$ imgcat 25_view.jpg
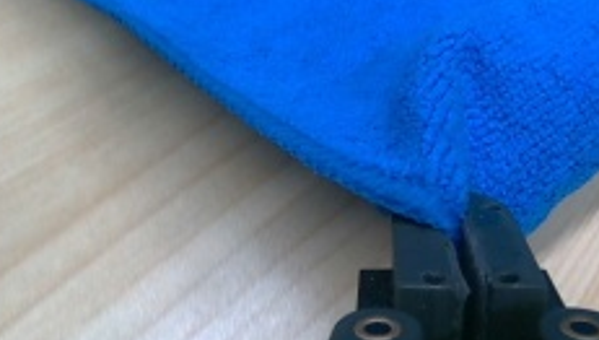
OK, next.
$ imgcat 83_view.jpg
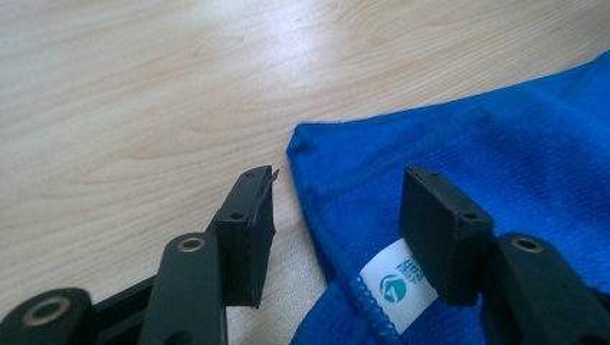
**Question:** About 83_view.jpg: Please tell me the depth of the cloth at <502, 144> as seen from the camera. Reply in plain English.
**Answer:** The distance from the camera to the cloth at <502, 144> is 13.5 centimeters.

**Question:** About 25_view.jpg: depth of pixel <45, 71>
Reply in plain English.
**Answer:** From the lens, pixel <45, 71> is about 15.5 centimeters away.

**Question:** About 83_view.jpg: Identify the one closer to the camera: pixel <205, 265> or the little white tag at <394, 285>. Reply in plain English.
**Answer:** Of pixel <205, 265> and the little white tag at <394, 285>, the camera is closer to pixel <205, 265>.

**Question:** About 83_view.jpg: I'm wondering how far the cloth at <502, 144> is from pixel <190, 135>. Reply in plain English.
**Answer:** Measured point to point, pixel <190, 135> and the cloth at <502, 144> are 14.1 centimeters apart.

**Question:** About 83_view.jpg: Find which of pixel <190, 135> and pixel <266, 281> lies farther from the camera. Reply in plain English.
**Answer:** When pixel <190, 135> and pixel <266, 281> are compared by camera distance, the farther is pixel <190, 135>.

